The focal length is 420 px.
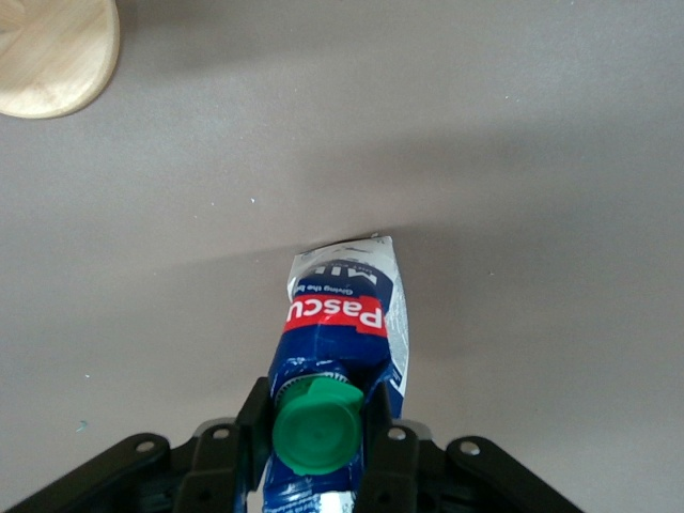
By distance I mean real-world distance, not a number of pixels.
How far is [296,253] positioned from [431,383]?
164 mm

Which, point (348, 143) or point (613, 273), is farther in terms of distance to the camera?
point (613, 273)

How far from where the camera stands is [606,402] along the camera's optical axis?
0.374 m

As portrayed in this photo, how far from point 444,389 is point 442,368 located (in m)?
0.022

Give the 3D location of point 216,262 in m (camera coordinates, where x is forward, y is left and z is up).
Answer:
(0.322, 0.100, -0.001)

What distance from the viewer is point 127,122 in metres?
0.289

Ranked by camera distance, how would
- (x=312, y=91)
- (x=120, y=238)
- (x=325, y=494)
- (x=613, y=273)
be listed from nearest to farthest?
(x=325, y=494) < (x=312, y=91) < (x=120, y=238) < (x=613, y=273)

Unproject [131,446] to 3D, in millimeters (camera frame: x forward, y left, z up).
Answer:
(108, 56, -49)

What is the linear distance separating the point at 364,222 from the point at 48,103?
23.1 centimetres

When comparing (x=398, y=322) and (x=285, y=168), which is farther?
(x=285, y=168)

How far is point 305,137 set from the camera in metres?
0.297

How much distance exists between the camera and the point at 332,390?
5.38 inches

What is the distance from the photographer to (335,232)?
31.8 centimetres

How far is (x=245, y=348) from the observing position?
0.344 m

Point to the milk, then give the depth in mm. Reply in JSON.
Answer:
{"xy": [342, 310], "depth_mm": 169}

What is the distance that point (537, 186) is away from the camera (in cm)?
31.4

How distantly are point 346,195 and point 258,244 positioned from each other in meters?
0.078

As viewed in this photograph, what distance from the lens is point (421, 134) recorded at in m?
0.300
